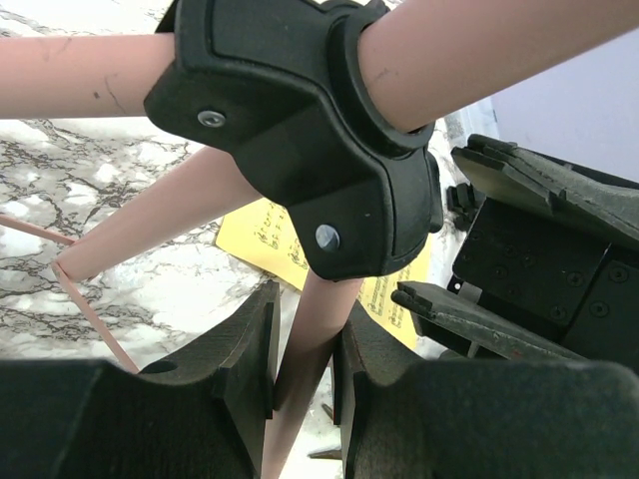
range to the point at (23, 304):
22 centimeters
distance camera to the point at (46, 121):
25 centimeters
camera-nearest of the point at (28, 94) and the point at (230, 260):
the point at (28, 94)
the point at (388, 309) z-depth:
47 centimeters
